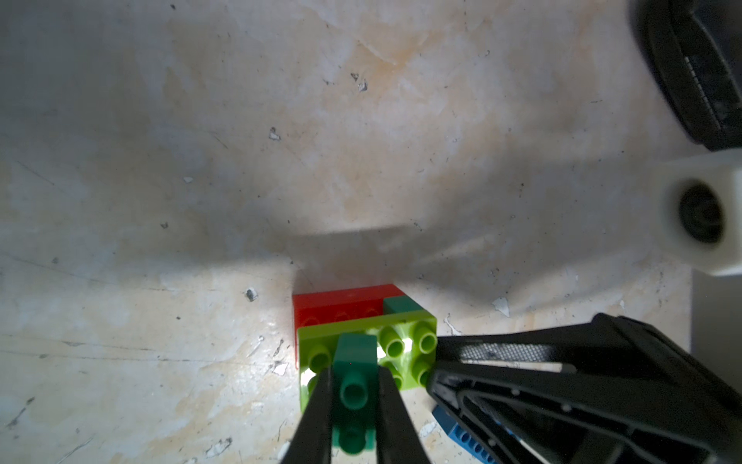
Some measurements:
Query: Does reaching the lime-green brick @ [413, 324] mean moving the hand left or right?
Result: Right.
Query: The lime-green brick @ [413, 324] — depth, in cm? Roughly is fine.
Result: Approx. 11 cm.
